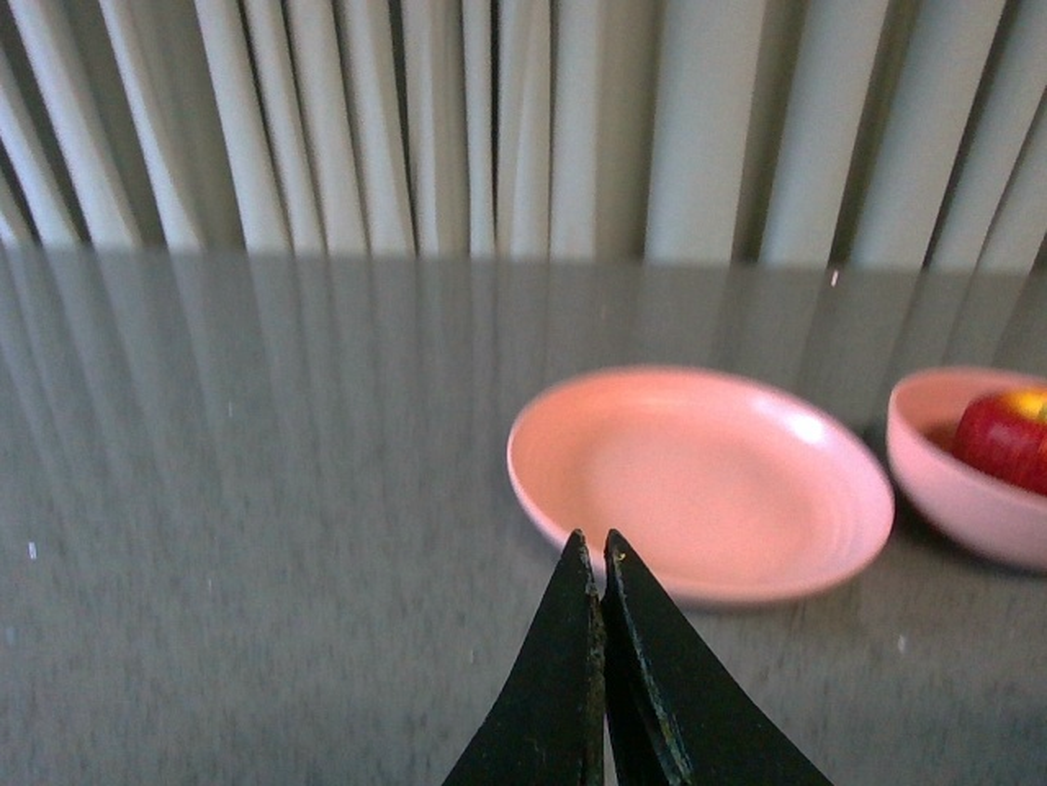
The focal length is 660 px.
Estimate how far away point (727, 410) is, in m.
0.412
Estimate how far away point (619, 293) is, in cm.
63.7
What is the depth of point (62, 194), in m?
0.709
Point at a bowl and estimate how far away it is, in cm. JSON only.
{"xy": [969, 490], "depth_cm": 28.5}
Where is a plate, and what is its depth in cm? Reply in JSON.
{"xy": [702, 477], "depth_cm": 36.7}
